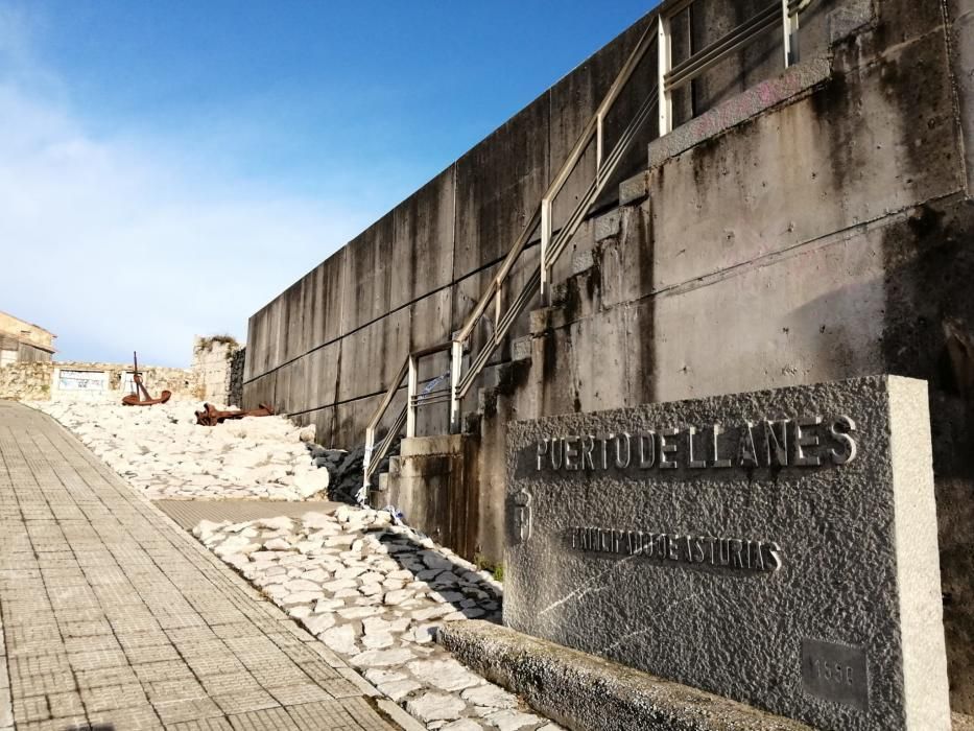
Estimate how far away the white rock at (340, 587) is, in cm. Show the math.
Edges: (325, 590), (356, 581)
Actual span ≈ 24.1 cm
Span in the image = sqrt((356 - 325)^2 + (590 - 581)^2) = 32 px
Focal length ≈ 760 px
Depth = focal length * actual span / span in the image = 760 * 24.1 / 32 = 572.4 cm
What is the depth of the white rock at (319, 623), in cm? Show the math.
Edges: (307, 630), (332, 614)
Actual span ≈ 18.8 cm
Span in the image = sqrt((332 - 307)^2 + (630 - 614)^2) = 30 px
Depth = focal length * actual span / span in the image = 760 * 18.8 / 30 = 476.3 cm
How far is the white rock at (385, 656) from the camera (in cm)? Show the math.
Edges: (349, 661), (414, 655)
Actual span ≈ 37.4 cm
Span in the image = sqrt((414 - 349)^2 + (661 - 655)^2) = 65 px
Depth = focal length * actual span / span in the image = 760 * 37.4 / 65 = 437.3 cm
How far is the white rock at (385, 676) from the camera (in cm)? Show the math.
Edges: (364, 677), (407, 677)
Actual span ≈ 22.8 cm
Span in the image = 407 - 364 = 43 px
Depth = focal length * actual span / span in the image = 760 * 22.8 / 43 = 403.0 cm
